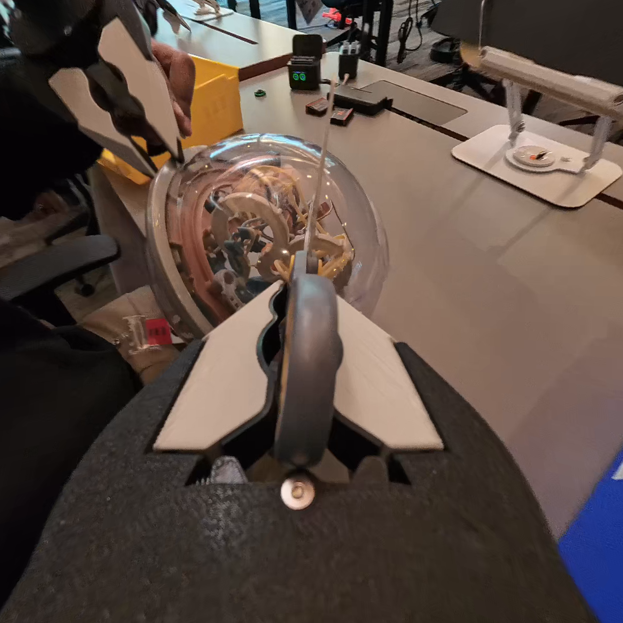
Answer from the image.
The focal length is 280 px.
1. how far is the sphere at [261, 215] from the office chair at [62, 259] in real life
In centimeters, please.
46.4 cm.
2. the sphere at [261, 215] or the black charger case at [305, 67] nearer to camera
The sphere.
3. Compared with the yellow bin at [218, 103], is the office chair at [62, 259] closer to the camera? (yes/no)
Yes.
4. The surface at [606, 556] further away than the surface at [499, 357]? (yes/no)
No.
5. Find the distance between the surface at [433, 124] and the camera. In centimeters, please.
58.6 cm.
